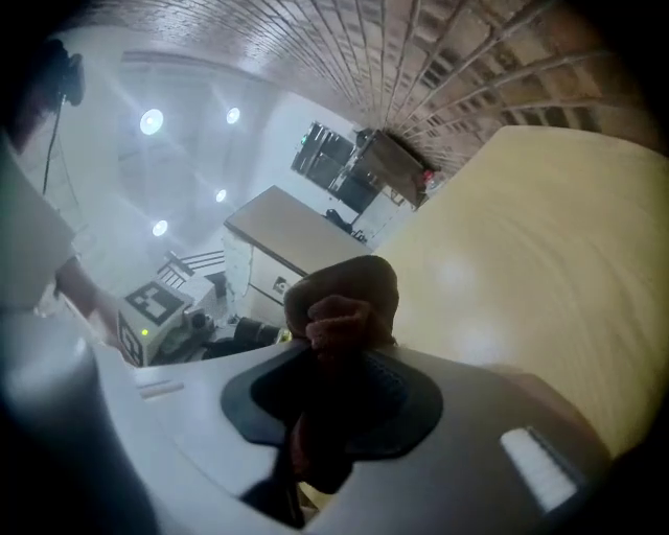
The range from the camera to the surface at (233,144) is 410.1 centimeters.
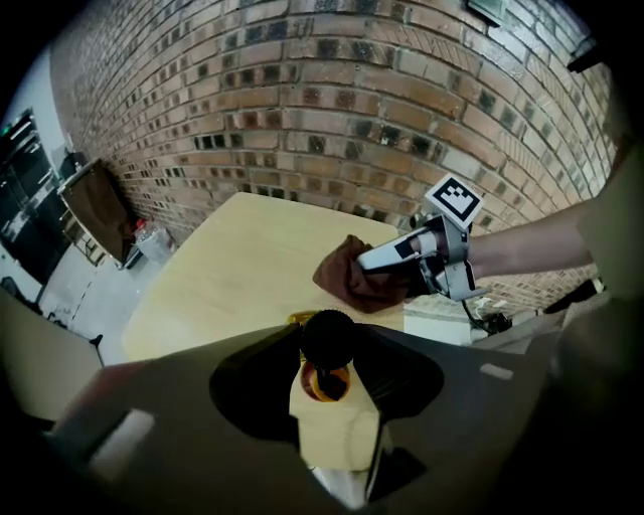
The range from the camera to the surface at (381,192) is 41.5 centimeters.
